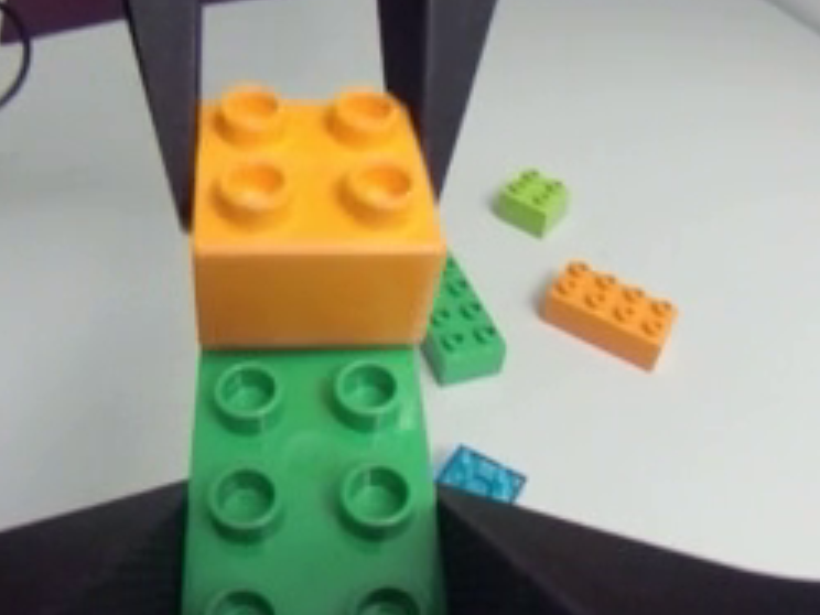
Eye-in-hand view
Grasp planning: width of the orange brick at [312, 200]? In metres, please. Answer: 0.030 m.
